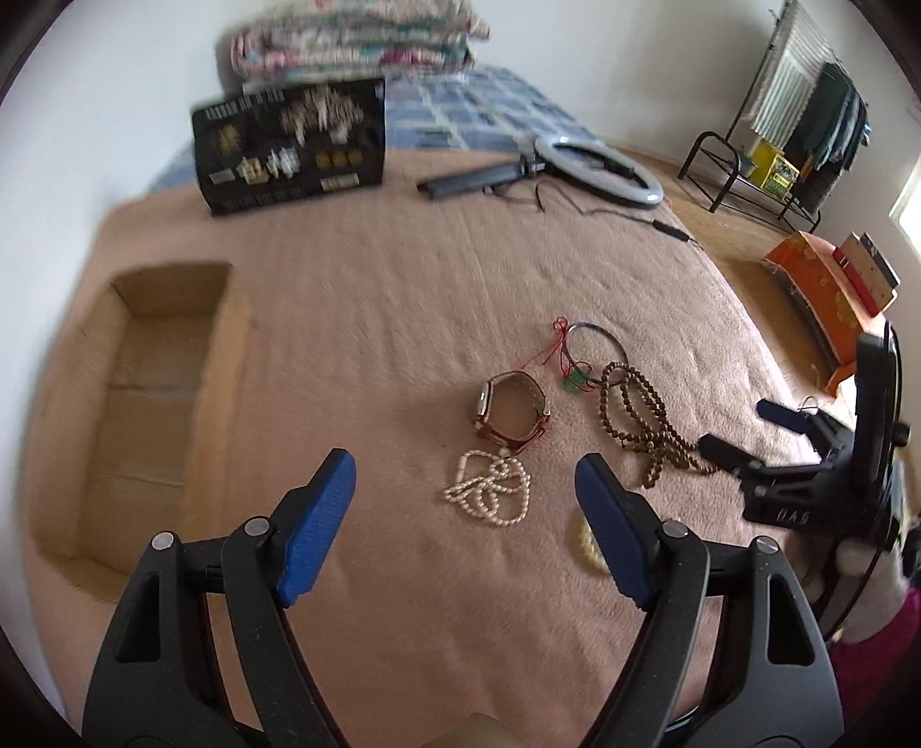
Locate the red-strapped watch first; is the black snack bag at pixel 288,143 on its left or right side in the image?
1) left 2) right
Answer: 1)
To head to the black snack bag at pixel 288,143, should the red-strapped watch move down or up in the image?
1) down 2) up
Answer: 2)
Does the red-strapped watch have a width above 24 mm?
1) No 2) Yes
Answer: 2)
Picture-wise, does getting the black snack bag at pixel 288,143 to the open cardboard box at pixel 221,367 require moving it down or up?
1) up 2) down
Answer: 2)
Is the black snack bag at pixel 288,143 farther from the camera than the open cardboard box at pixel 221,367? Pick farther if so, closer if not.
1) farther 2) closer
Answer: 1)
